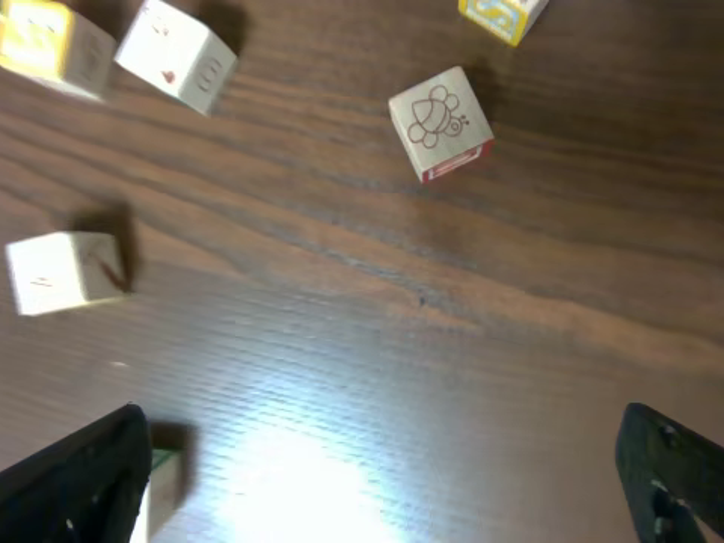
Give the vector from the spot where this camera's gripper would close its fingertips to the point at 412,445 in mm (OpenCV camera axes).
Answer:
(20, 41, 118)

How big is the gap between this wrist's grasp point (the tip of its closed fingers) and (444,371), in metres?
0.12

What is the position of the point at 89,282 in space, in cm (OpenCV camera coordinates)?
(-11.3, 0.5, 20.6)

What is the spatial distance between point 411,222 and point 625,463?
0.442 feet

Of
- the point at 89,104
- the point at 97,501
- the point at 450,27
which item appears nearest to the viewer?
the point at 97,501

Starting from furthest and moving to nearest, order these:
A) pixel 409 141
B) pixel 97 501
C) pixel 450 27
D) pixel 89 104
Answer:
pixel 89 104 > pixel 450 27 > pixel 409 141 > pixel 97 501

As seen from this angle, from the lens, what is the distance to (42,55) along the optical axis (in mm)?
201

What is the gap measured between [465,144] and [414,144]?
0.02 m

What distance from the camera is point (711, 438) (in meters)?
0.20

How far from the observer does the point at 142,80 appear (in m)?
0.23

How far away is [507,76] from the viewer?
0.20 metres

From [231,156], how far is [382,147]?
0.224 ft

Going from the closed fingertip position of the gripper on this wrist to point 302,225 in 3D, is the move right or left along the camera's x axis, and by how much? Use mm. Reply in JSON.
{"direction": "left", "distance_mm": 29}

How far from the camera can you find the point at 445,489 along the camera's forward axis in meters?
0.21

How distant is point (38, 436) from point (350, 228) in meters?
0.18

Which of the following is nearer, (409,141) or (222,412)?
(409,141)

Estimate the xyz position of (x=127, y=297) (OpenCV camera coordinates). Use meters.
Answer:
(-0.109, 0.012, 0.230)

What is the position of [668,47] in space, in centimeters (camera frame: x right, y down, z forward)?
(12.5, -9.2, 19.4)

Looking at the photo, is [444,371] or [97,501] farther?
[444,371]

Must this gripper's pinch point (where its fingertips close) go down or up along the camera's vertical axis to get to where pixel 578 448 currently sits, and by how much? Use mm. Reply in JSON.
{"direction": "down", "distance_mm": 40}

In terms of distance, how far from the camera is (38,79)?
0.705 ft

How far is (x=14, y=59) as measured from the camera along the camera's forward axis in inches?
7.96

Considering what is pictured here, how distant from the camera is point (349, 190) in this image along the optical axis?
8.43 inches

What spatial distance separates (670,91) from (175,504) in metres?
0.28

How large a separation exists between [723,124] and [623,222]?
55mm

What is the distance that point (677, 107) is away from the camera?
0.19m
